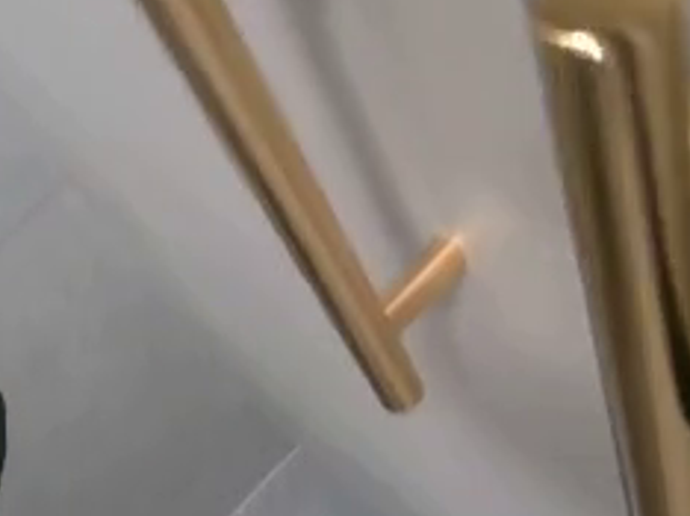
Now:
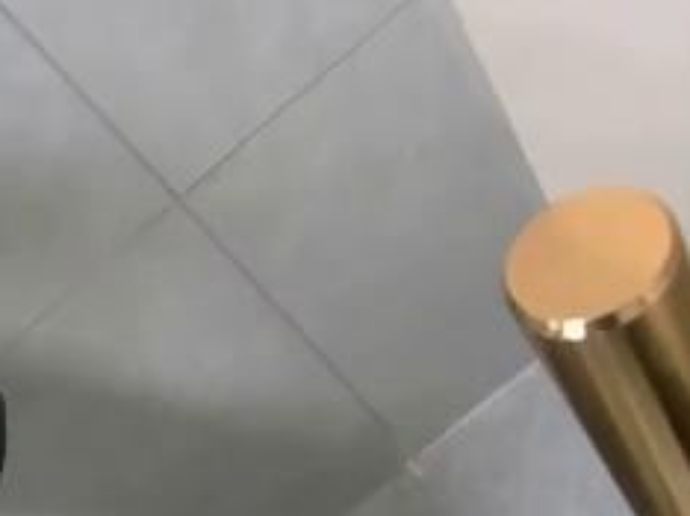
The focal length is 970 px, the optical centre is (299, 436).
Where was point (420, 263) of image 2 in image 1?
[106, 436]
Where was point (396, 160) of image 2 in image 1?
[62, 346]
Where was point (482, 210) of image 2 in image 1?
[160, 379]
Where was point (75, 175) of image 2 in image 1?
out of view
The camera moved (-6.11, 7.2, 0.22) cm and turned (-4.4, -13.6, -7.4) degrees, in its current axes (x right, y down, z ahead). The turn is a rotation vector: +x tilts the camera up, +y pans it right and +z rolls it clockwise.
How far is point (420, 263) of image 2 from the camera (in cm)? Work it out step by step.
Same point in image 1: (106, 436)
Lens distortion: small
Without the rotation = (106, 436) rotated by (4.4, 13.6, 7.4) degrees = (344, 352)
Disparity in y = 352 - 263 = 89 px
Pixels from centre = 352 - 436 = -84 px
Depth = (focal length * move down - pixels from centre * move ahead) / disparity = (970 * 7.2 - (-84) * 0.22) / 89 = (6984 - (-18.48)) / 89 = 7002.48 / 89 = 78.7 cm
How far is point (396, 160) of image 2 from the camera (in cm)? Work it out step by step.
Same point in image 1: (62, 346)
Lens distortion: small
Without the rotation = (62, 346) rotated by (4.4, 13.6, 7.4) degrees = (313, 259)
Disparity in y = 259 - 160 = 99 px
Pixels from centre = 259 - 436 = -177 px
Depth = (focal length * move down - pixels from centre * move ahead) / disparity = (970 * 7.2 - (-177) * 0.22) / 99 = (6984 - (-38.94)) / 99 = 7022.94 / 99 = 70.9 cm
